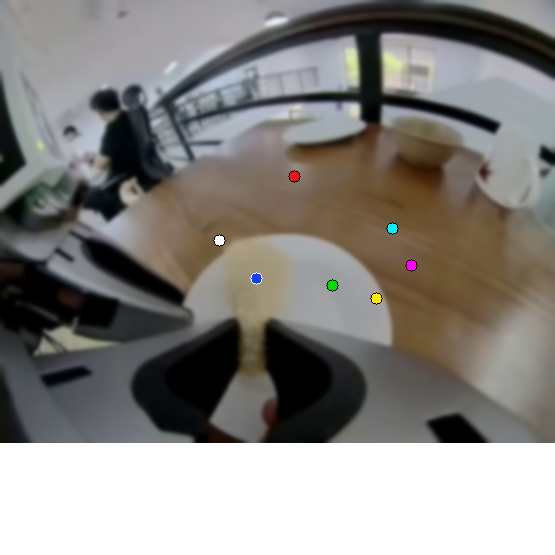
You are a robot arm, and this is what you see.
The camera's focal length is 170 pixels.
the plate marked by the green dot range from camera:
11.9 centimeters
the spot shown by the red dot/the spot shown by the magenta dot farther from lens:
the spot shown by the red dot
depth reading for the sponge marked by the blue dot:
10.9 centimeters
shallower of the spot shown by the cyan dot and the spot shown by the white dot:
the spot shown by the cyan dot
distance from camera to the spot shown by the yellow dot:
10.1 centimeters
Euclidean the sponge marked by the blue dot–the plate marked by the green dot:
5.6 centimeters
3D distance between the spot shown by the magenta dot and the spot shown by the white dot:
18.7 centimeters
